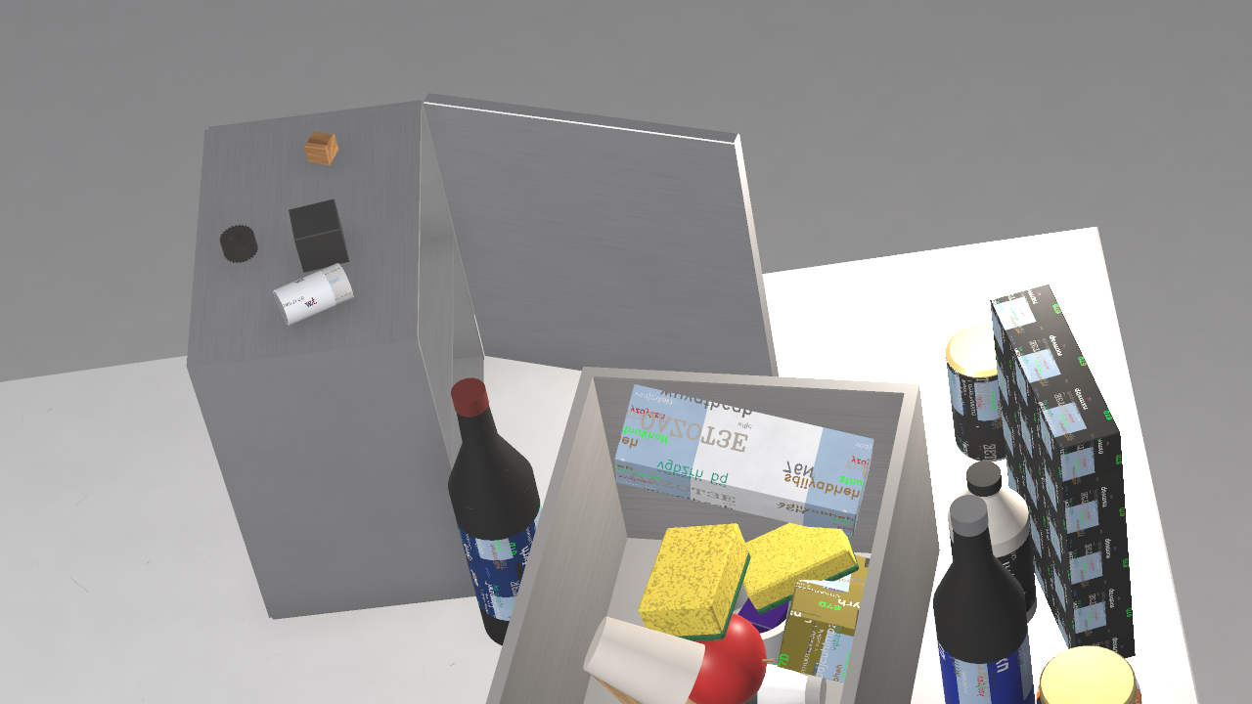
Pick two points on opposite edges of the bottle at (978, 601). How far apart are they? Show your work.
Physical size ≈ 7.5 cm
Endpoints: (933, 606), (1024, 596)
Apparent size = √((1024 − 933)² + (606 − 596)²) = 92 px
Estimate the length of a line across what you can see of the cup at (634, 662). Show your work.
Physical size ≈ 9.1 cm
Endpoints: (588, 649), (695, 680)
Apparent size = √((695 − 588)² + (680 − 649)²) = 111 px
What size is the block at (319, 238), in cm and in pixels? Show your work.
Physical size ≈ 5.5 cm
Endpoints: (311, 204), (326, 266)
Apparent size = √((326 − 311)² + (266 − 204)²) = 64 px
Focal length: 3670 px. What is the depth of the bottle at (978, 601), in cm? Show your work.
Depth = focal length × physical size ÷ apparent size = 3670 × 7.5 ÷ 92 = 299.2 cm
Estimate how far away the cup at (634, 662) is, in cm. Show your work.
Depth = focal length × physical size ÷ apparent size = 3670 × 9.1 ÷ 111 = 300.9 cm
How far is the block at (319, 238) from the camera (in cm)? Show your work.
Depth = focal length × physical size ÷ apparent size = 3670 × 5.5 ÷ 64 = 315.4 cm
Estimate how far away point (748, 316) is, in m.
3.398
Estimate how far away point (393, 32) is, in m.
5.317
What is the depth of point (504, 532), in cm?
319.6
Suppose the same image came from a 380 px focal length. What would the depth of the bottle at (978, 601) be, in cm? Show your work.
Depth = focal length × physical size ÷ apparent size = 380 × 7.5 ÷ 92 = 31.0 cm
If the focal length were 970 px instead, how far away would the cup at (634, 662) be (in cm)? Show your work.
Depth = focal length × physical size ÷ apparent size = 970 × 9.1 ÷ 111 = 79.5 cm
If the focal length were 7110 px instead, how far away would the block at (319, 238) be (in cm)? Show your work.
Depth = focal length × physical size ÷ apparent size = 7110 × 5.5 ÷ 64 = 611.0 cm
